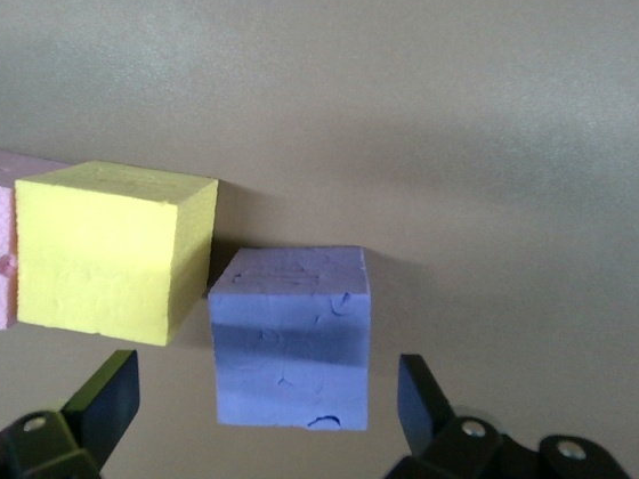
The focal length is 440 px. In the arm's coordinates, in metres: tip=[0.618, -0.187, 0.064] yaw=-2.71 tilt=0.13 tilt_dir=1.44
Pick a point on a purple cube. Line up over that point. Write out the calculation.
Purple cube: pixel (291, 335)
Where the gripper would land: (272, 361)
Offset right in the picture: about 0.009 m
Offset up in the picture: about 0.011 m
Picture right, in the arm's axes = (cos(yaw), sin(yaw)) = (cos(-2.71), sin(-2.71)) = (-0.908, -0.418)
Picture up, in the arm's axes = (-sin(yaw), cos(yaw)) = (0.418, -0.908)
Move = offset right * picture right + offset up * picture up = 0.009 * (-0.908, -0.418) + 0.011 * (0.418, -0.908) = (-0.004, -0.014) m
New position = tip + move = (0.618, -0.187) + (-0.004, -0.014) = (0.614, -0.201) m
Length of the move = sqrt((-0.004)^2 + (-0.014)^2) = 0.015 m
Already lined up (within 0.02 m)? 0.015 < 0.02, so yes
